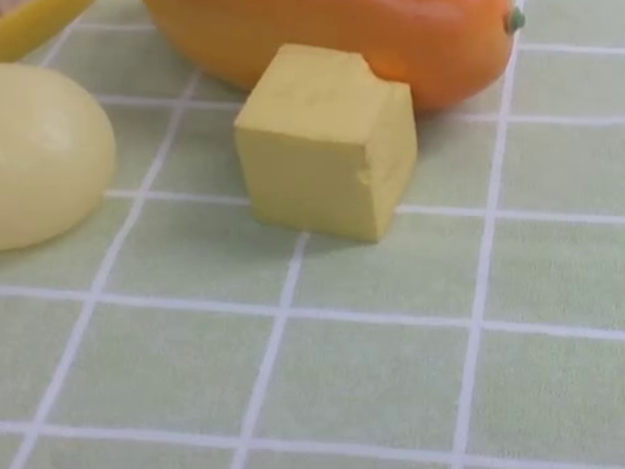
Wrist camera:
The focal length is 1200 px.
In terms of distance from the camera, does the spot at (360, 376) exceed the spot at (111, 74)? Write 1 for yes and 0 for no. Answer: 0
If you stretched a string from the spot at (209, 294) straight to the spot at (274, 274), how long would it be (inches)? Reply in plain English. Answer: About 0.7 in apart.
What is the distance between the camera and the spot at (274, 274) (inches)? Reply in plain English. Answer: That's 12.2 in.
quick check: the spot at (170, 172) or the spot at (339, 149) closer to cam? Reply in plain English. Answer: The spot at (339, 149) sits closer.
